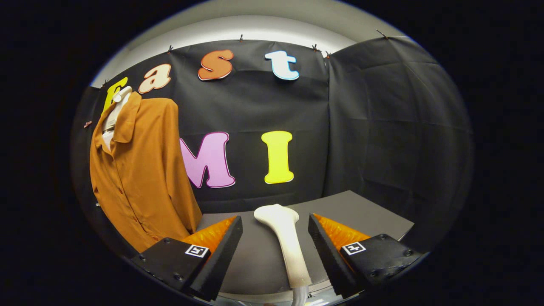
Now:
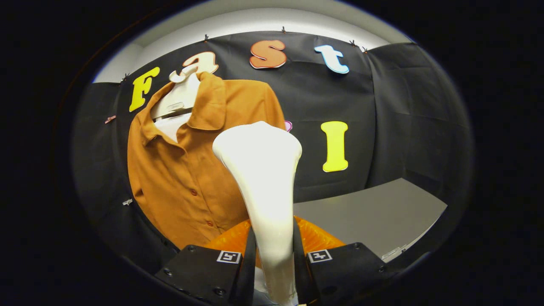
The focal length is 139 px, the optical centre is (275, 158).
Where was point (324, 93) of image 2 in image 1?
[267, 102]
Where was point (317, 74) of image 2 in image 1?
[263, 82]
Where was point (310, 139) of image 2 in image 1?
[250, 150]
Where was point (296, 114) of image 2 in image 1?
[234, 125]
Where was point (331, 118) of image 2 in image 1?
[274, 128]
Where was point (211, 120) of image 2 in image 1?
[125, 134]
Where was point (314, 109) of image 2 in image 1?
[255, 119]
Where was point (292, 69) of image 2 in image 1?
[237, 78]
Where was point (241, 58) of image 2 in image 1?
[191, 70]
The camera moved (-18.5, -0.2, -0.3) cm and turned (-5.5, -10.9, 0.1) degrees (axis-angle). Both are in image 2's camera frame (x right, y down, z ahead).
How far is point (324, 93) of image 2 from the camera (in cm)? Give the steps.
Same point in image 1: (267, 102)
Lens distortion: too large to triangulate
Depth by eye ≈ 65.0 cm
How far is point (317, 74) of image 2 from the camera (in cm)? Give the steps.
Same point in image 1: (263, 82)
Lens distortion: too large to triangulate
Depth by eye ≈ 61.0 cm
